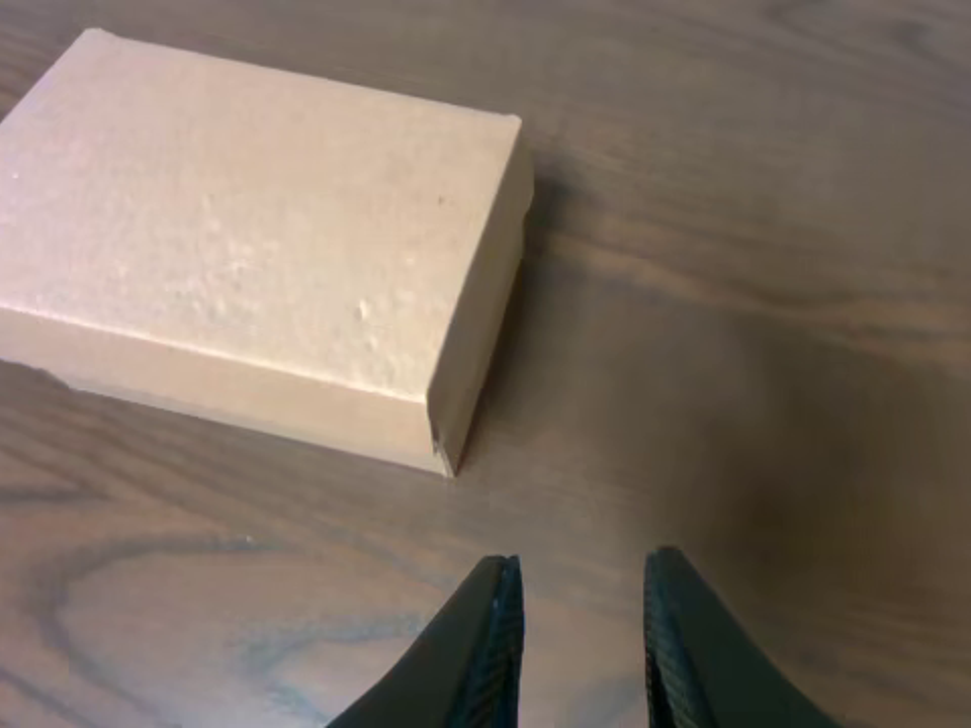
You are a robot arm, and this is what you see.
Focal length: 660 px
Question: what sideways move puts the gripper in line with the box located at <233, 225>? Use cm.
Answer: 12.7 centimeters to the left

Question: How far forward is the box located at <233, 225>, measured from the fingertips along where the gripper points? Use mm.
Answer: Approx. 163 millimeters

